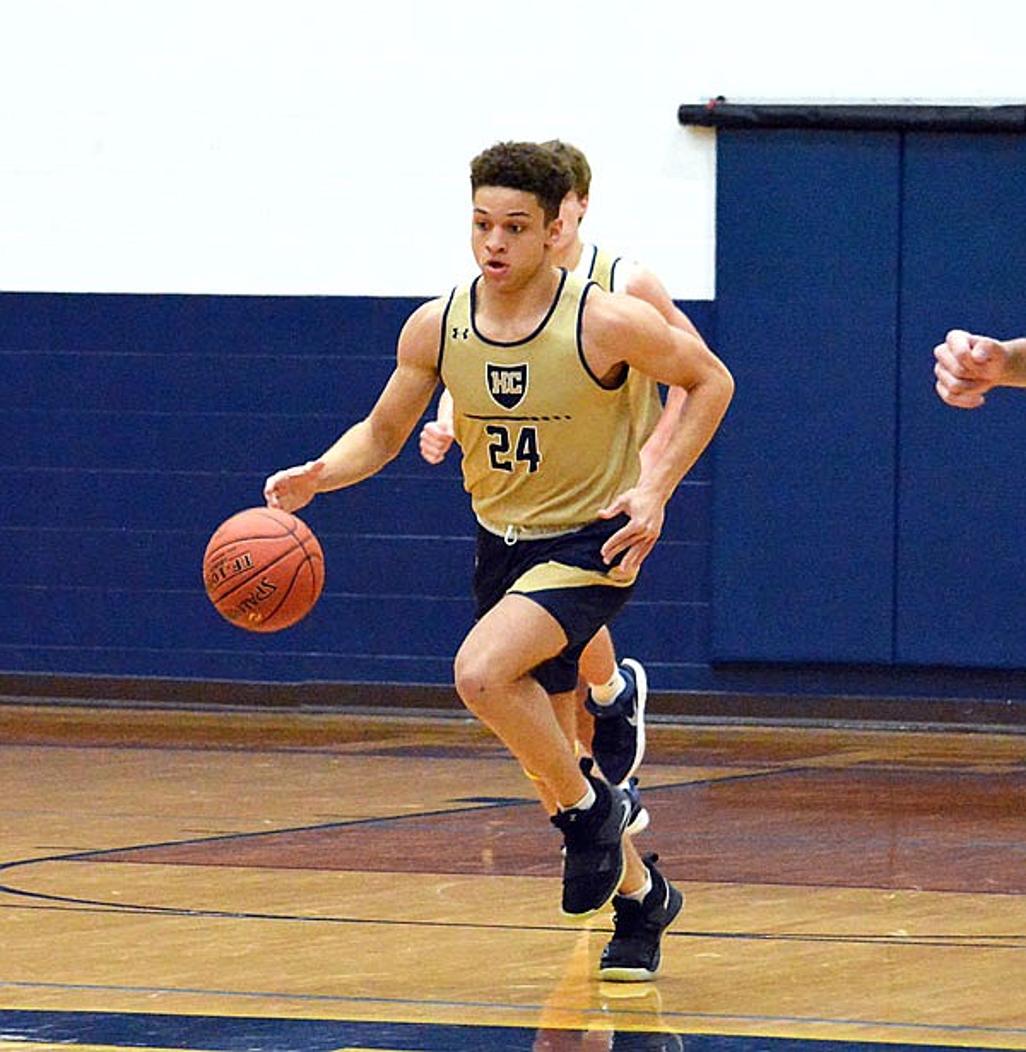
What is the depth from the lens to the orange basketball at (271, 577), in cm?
1254.7
